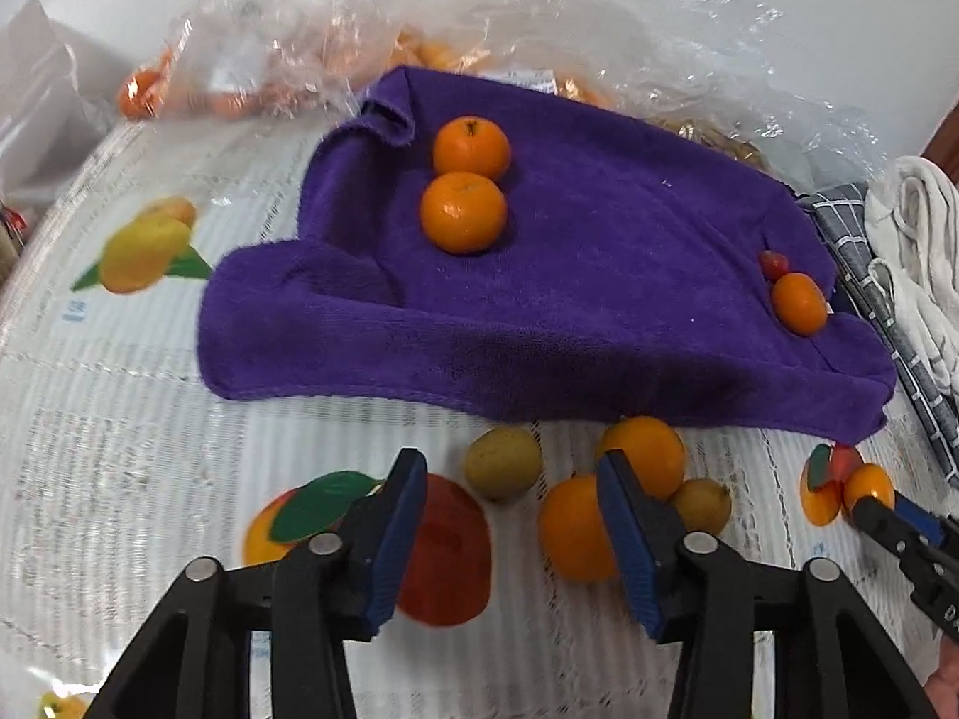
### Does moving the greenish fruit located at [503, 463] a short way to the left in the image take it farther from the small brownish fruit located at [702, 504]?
yes

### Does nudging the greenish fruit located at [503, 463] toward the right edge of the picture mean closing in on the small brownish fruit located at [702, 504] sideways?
yes

